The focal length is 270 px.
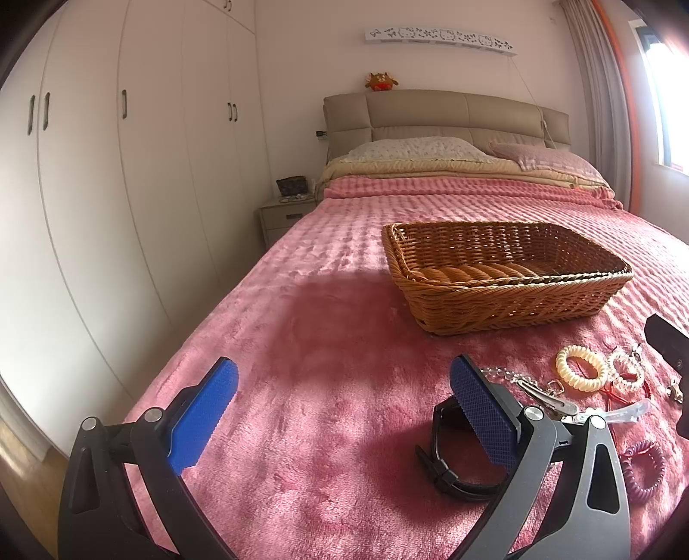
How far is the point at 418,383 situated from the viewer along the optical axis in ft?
0.588

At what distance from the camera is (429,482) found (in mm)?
111

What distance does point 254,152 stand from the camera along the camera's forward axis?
63.04 inches

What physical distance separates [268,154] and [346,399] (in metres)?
2.040

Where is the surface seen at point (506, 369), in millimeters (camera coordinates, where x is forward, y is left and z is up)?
(173, -128, -67)

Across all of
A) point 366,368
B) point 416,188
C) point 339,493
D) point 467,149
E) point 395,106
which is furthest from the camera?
point 395,106

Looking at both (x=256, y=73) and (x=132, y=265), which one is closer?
(x=132, y=265)

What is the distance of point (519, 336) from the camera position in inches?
8.00

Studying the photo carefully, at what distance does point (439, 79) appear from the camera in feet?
4.529

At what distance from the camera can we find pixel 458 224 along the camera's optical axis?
32.5cm

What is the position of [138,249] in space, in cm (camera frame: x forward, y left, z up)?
(74.3, 74.7, 12.9)

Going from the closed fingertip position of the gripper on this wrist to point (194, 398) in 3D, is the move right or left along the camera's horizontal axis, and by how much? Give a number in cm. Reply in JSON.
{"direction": "left", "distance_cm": 5.3}

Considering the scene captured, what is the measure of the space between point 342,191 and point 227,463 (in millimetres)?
970

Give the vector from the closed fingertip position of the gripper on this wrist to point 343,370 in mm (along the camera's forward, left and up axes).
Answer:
(70, 0, -32)

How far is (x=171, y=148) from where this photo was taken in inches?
33.46

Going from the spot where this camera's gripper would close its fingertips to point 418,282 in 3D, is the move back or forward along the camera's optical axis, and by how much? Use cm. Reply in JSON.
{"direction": "forward", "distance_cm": 5.2}

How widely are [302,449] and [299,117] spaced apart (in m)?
2.037

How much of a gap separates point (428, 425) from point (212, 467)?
0.142 meters

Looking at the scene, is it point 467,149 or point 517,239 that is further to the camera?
point 467,149

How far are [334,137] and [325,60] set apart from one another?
0.668m

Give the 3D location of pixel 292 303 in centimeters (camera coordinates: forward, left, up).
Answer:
(30.3, 6.0, -2.2)

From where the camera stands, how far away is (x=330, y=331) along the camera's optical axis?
24.7 centimetres

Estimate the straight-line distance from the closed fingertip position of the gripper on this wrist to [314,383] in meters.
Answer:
0.076

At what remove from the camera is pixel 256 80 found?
4.861 ft

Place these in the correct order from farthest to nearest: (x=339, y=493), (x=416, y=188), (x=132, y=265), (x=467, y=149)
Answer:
(x=467, y=149)
(x=416, y=188)
(x=132, y=265)
(x=339, y=493)

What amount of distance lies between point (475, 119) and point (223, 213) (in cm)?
169.5

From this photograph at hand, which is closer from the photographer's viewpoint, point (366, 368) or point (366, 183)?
point (366, 368)
